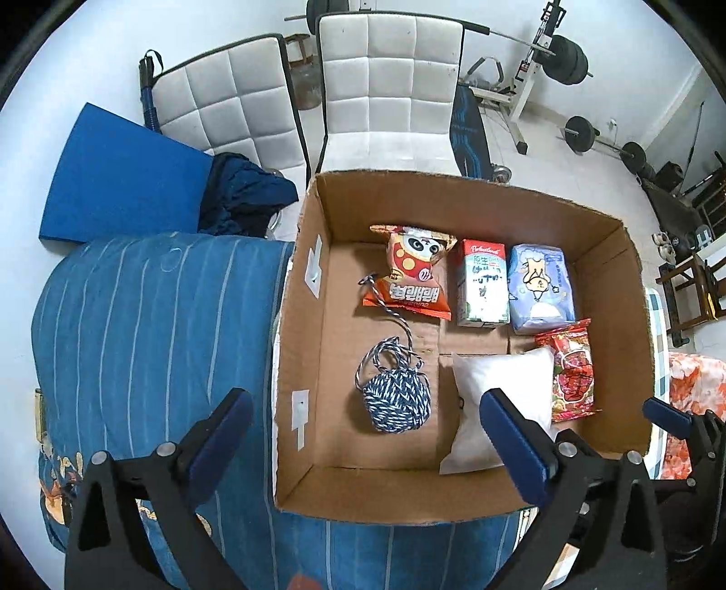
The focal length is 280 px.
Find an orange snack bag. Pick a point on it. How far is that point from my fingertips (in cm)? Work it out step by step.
Where the fingertips would meet: at (364, 380), depth ≈ 13.1 cm
Orange snack bag: at (412, 287), depth ≈ 25.1 cm
Forward = object depth − fingertip depth = 25.1 − 13.1 = 12.0 cm
Right of the fingertips ≈ 4.3 cm
Down from the fingertips ≈ -5.2 cm
Distance = √(forward² + right² + down²) = √(12.0² + 4.3² + (-5.2)²) = 13.8 cm
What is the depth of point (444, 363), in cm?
27.5
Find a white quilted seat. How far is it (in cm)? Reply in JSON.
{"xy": [384, 74], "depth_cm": 59.3}
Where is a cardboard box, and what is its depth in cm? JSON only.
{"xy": [341, 469], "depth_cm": 24.1}
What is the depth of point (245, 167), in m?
0.651
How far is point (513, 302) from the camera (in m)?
0.267
